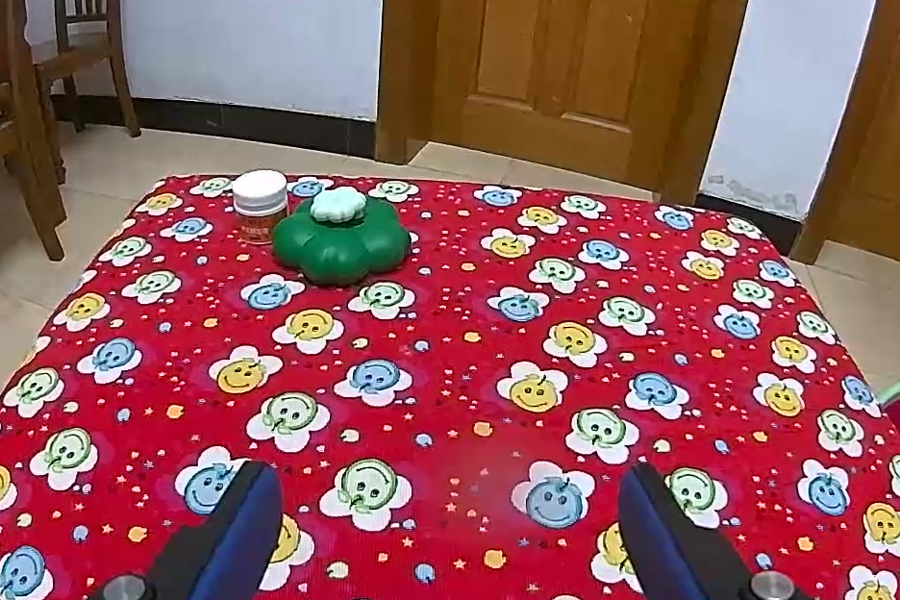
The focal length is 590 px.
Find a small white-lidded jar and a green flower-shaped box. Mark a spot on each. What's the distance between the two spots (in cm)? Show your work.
Small white-lidded jar: pixel (258, 190), depth: about 39.6 cm
Green flower-shaped box: pixel (359, 238), depth: about 38.7 cm
Offset across the image: about 8.5 cm
Depth offset = 39.6 - 38.7 = 0.9 cm
Distance = sqrt(offset across the image^2 + depth offset^2) = sqrt(8.5^2 + 0.9^2) = 8.5 cm
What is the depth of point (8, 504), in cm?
22.1
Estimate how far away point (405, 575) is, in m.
0.228
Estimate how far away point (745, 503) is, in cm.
26.5
